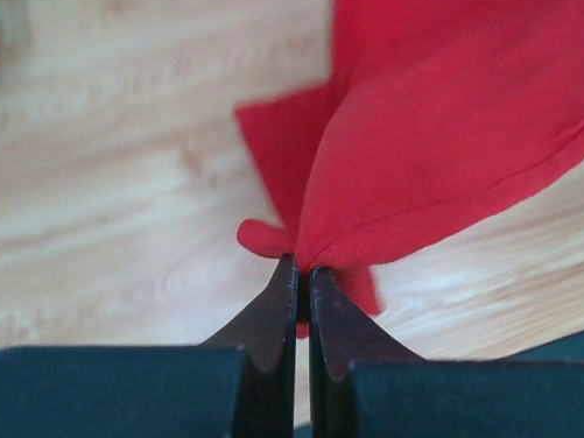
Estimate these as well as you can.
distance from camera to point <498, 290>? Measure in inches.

18.6

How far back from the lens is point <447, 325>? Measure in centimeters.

46.9

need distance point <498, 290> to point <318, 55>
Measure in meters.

0.313

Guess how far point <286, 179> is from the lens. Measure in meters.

0.461

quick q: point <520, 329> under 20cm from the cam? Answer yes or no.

No.

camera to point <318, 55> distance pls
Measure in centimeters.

47.3

